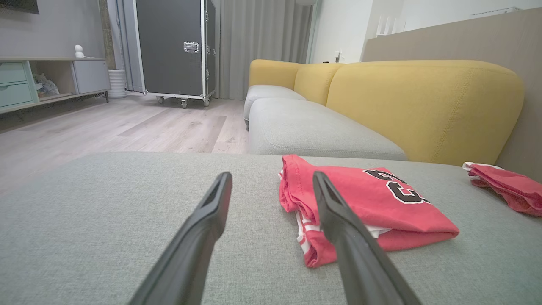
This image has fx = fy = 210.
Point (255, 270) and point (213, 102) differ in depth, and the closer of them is point (255, 270).
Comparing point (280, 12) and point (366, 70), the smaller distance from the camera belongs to point (366, 70).
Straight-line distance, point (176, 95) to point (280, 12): 84.5 in.
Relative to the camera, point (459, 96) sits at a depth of 25.3 in.
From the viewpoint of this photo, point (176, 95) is 96.4 in away.
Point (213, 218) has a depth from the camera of 3.0 in.
